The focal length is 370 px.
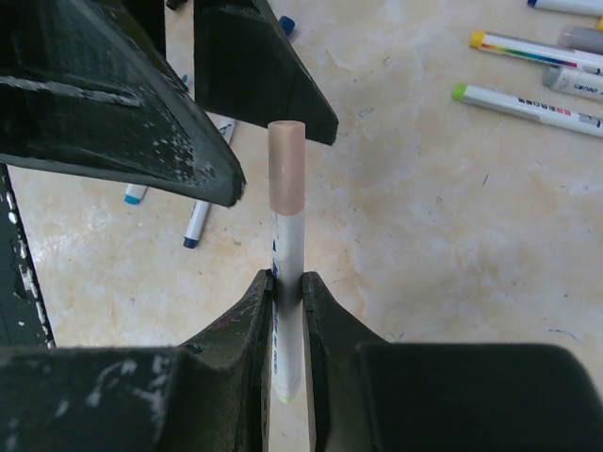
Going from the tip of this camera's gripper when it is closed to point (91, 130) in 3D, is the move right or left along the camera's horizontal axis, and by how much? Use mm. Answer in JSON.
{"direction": "left", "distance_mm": 59}

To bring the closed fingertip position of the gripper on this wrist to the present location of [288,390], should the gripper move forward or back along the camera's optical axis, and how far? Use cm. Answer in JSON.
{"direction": "forward", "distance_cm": 1.9}

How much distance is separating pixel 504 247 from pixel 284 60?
174mm

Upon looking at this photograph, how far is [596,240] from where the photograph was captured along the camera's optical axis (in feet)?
0.71

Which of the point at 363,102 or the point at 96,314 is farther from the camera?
the point at 96,314

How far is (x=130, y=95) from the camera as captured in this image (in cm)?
9.9

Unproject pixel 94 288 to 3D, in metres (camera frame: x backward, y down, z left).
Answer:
(-0.305, 0.050, 0.172)

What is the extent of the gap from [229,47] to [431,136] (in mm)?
146

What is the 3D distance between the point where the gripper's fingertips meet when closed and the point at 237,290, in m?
0.13

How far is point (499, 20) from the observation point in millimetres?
239

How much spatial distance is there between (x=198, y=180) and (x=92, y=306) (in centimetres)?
26.0

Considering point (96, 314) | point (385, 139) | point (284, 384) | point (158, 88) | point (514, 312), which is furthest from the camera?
point (96, 314)

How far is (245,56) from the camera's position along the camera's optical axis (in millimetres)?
163

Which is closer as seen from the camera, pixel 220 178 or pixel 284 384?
pixel 220 178

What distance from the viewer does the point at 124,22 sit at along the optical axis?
9.2 cm

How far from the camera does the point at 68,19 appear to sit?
9.5 cm

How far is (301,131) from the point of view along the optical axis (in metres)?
0.12

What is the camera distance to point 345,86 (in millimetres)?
263

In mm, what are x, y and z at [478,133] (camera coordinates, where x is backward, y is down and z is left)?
(-238, -62, -115)

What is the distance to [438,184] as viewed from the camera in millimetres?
242

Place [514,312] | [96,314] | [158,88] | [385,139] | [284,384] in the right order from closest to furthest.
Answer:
[158,88] → [284,384] → [514,312] → [385,139] → [96,314]

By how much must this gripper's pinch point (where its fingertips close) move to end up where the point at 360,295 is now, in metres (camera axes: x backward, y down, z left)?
(-0.101, 0.025, -0.044)

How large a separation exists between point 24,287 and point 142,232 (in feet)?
0.43

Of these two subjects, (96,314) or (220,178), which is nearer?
(220,178)

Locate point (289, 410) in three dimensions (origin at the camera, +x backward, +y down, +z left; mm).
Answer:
(-257, 126, 8)

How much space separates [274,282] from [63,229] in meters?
0.27

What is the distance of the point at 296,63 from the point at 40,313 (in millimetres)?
310
